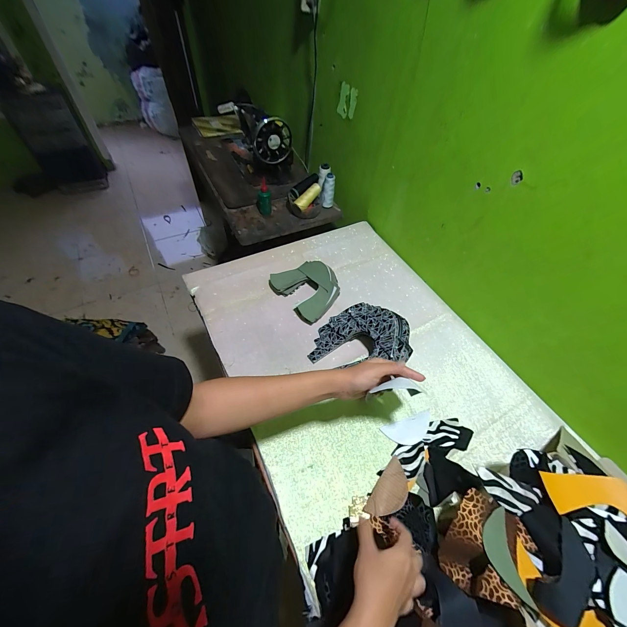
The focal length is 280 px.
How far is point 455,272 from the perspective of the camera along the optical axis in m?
0.700

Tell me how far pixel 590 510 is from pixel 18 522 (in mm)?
619

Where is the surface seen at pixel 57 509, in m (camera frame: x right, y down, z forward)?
(-0.131, 0.100, 0.141)

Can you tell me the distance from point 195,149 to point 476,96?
992 mm

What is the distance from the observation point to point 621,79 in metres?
0.354

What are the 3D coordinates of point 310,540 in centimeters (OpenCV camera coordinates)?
(-0.4, 37.0, 44.8)

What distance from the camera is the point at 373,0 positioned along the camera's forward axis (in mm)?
634

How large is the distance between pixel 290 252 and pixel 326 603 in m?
0.746

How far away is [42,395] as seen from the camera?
0.506 ft

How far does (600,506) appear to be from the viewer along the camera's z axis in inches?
15.46

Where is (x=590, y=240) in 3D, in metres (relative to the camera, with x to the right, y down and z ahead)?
(0.446, -0.118, 0.442)

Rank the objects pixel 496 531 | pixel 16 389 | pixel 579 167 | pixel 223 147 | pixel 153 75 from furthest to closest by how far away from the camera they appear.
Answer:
pixel 153 75, pixel 223 147, pixel 579 167, pixel 496 531, pixel 16 389

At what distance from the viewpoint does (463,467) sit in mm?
520

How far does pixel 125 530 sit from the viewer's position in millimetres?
158

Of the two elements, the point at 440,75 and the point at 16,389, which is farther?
the point at 440,75

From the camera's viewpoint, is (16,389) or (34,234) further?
(34,234)

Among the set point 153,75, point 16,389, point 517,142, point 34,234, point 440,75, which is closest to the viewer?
point 16,389

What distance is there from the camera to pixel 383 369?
40.6cm

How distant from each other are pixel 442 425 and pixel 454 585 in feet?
0.787

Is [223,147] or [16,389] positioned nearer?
[16,389]

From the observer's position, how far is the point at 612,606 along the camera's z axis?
0.318 m

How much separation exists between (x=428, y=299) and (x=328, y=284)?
11.32 inches

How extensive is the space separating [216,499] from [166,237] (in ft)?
6.855
